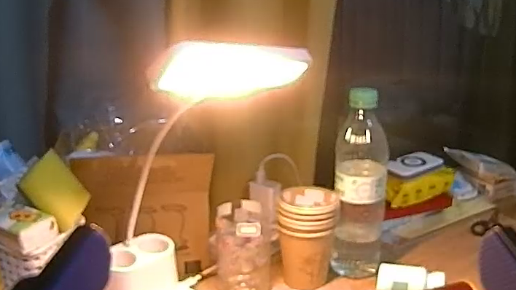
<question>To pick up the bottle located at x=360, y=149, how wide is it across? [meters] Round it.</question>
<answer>about 0.06 m</answer>
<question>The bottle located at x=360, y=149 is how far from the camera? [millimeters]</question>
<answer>about 499 mm</answer>
